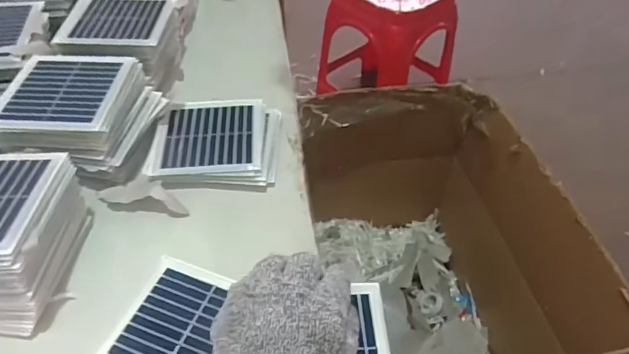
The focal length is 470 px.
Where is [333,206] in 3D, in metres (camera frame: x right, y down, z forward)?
(0.045, 0.072, 1.143)

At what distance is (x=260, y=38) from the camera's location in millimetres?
586

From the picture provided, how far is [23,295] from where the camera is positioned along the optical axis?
0.968 feet

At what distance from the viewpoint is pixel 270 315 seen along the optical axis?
264 mm

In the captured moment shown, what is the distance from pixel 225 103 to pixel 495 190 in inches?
24.22

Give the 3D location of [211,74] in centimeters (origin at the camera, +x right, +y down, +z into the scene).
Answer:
(-11.6, -11.5, 52.8)

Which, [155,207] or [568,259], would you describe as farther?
[568,259]

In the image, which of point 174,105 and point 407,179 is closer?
point 174,105

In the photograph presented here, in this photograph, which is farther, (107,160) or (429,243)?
(429,243)

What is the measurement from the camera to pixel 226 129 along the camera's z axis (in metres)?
0.435

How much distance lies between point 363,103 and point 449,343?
21.13 inches

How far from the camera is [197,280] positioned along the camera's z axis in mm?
342

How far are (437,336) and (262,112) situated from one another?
721 millimetres

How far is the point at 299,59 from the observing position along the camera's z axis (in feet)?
6.454

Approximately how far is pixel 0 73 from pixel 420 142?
798 millimetres

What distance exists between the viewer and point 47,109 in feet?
1.236

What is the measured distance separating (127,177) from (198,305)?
14.6 cm

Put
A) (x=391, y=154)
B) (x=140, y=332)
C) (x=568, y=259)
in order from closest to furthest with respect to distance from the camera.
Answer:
(x=140, y=332)
(x=568, y=259)
(x=391, y=154)

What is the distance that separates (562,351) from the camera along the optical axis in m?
0.744

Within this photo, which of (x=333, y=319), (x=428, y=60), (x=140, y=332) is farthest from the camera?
(x=428, y=60)

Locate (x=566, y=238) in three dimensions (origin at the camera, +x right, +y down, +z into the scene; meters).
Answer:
(0.378, 0.092, 0.705)

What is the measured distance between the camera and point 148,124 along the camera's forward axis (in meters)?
0.425

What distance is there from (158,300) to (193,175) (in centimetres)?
11.5
